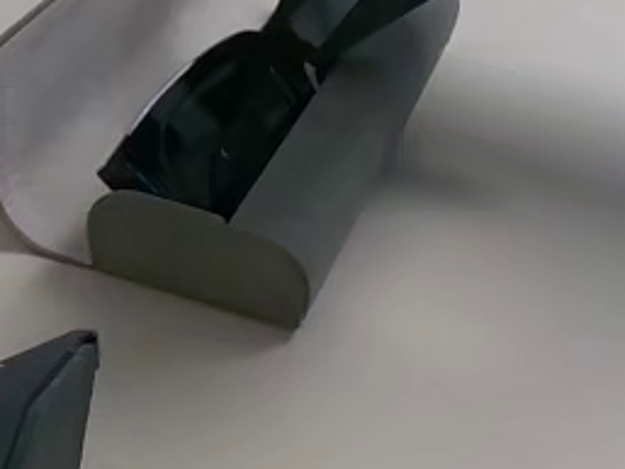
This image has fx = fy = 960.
The range from the camera to the point at (251, 263) is 8.7 inches.
The image puts the point at (205, 380) at a depth of 8.6 inches.
Along the camera's viewing axis, the point at (234, 363) is 8.7 inches out.
